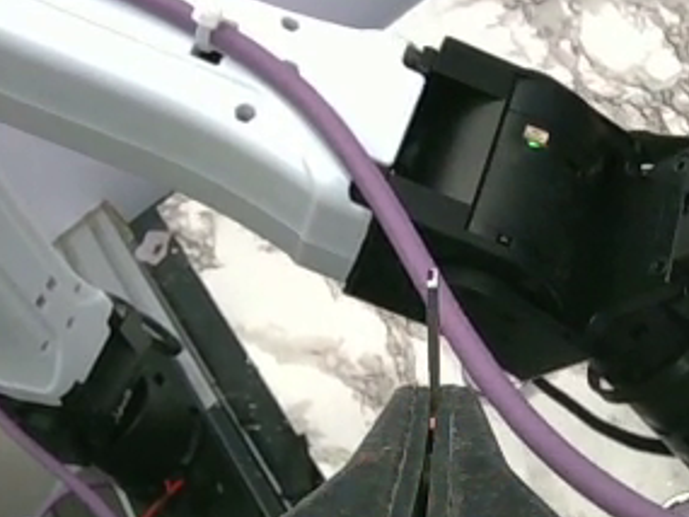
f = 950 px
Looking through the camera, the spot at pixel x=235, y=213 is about 0.284 metres away.
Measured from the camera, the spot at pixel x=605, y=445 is 0.496 metres away.
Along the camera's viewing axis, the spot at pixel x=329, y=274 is 0.286 metres out.
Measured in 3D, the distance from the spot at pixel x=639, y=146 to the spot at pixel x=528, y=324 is 0.080 metres.
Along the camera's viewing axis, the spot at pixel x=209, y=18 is 0.266 metres out.
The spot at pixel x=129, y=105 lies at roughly 0.267 metres from the camera.
